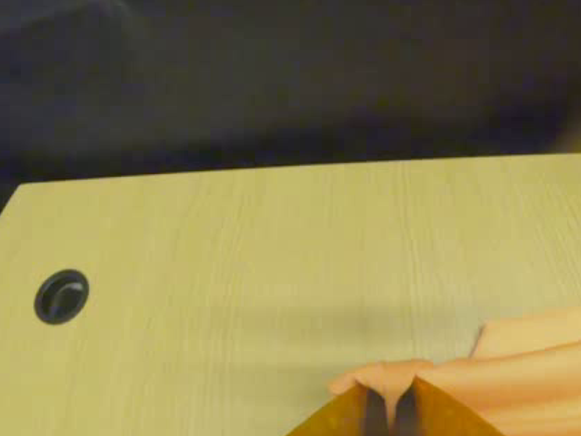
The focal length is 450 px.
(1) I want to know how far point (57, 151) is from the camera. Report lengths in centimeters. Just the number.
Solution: 37.6
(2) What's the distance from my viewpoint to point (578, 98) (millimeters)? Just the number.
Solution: 290
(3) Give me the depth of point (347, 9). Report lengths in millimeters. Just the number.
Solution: 267
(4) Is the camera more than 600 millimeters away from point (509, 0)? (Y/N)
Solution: N
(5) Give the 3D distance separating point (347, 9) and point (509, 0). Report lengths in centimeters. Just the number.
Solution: 11.4
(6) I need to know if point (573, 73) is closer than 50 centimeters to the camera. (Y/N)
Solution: Y
